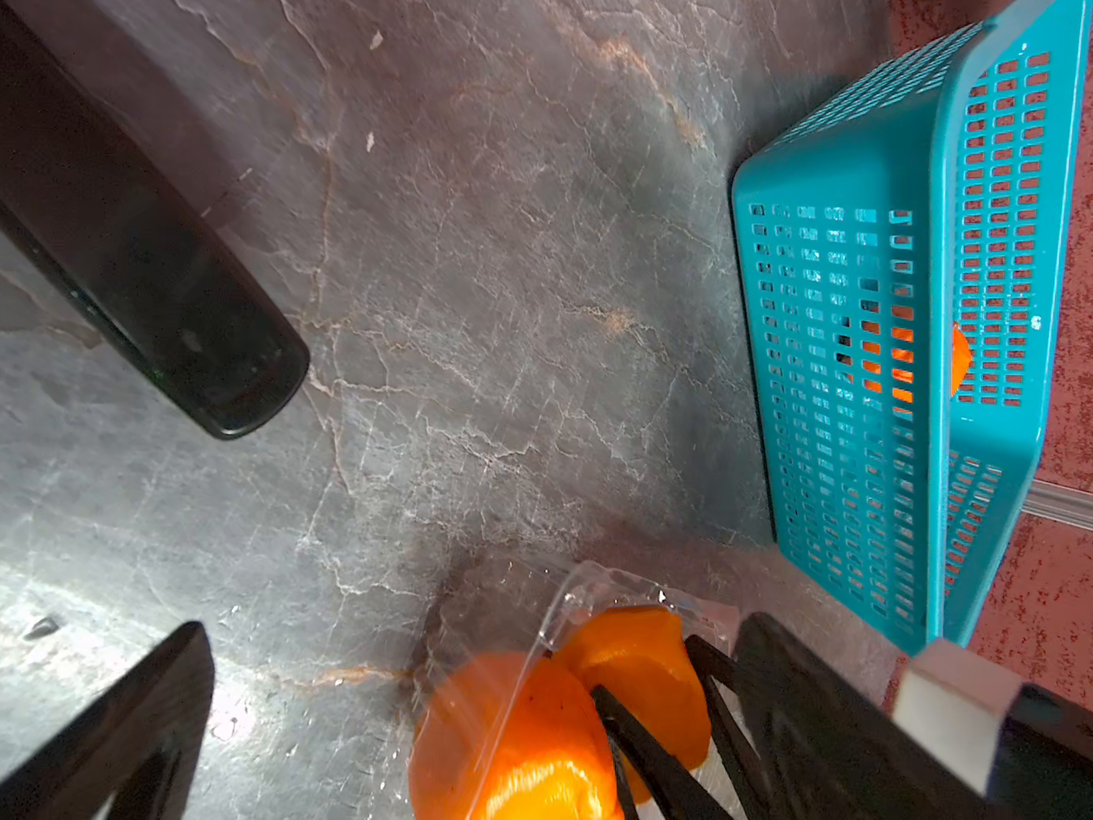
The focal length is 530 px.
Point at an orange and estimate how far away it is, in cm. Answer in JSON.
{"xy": [626, 653], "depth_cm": 21.7}
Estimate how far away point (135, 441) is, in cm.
14.5
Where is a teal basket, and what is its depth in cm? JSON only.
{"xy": [905, 202], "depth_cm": 21.7}
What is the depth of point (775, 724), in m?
0.083
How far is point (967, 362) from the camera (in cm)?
42.4
